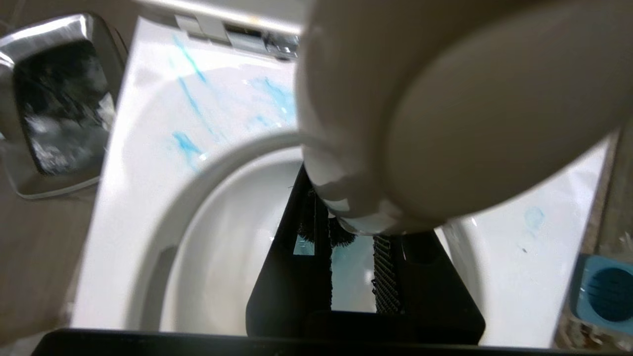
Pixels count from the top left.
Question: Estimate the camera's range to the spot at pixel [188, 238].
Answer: About 30.6 cm.

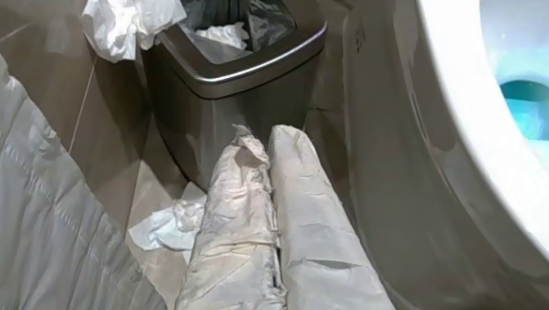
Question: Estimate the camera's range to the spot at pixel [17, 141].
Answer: About 19.8 cm.

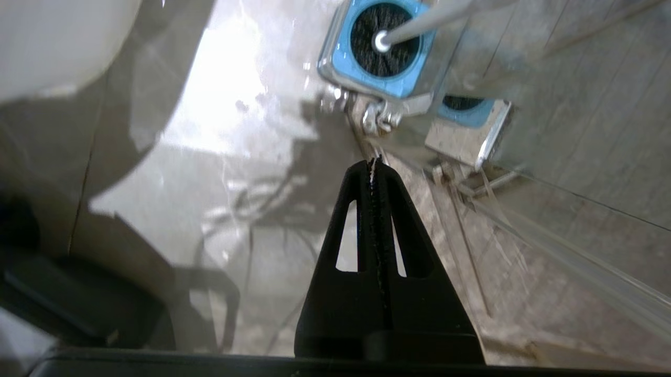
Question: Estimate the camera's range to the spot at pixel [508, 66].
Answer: About 54.5 cm.

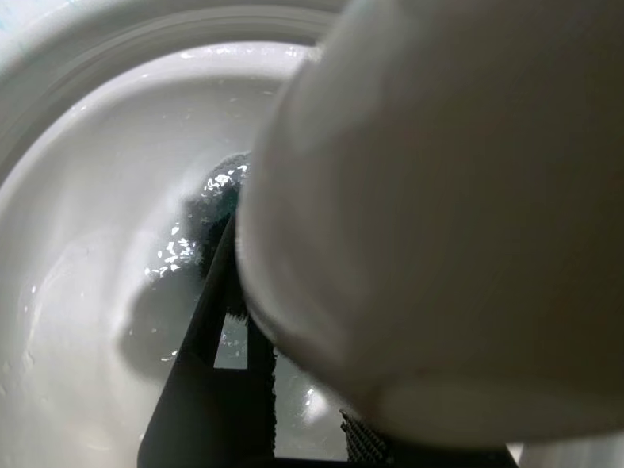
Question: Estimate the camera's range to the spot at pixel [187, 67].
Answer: About 21.3 cm.

